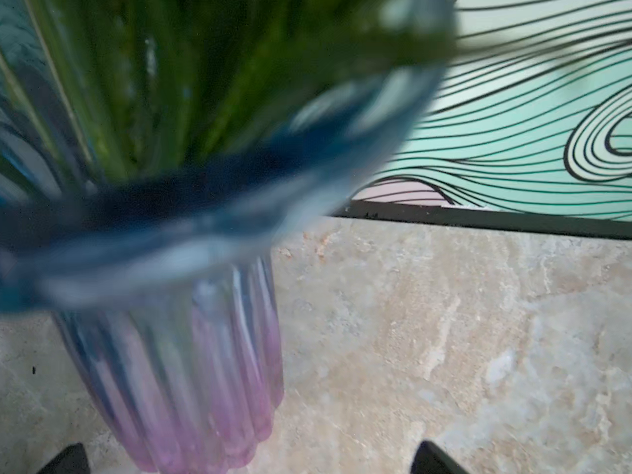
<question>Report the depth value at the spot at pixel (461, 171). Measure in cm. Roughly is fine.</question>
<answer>37</answer>
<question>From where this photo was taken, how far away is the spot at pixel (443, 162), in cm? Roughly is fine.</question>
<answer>36</answer>
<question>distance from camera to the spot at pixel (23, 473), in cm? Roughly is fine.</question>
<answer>16</answer>
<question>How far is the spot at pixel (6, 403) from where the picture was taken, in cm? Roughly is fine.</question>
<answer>18</answer>
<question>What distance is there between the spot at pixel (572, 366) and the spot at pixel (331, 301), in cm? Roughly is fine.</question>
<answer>19</answer>
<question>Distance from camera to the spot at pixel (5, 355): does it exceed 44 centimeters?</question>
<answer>No.</answer>
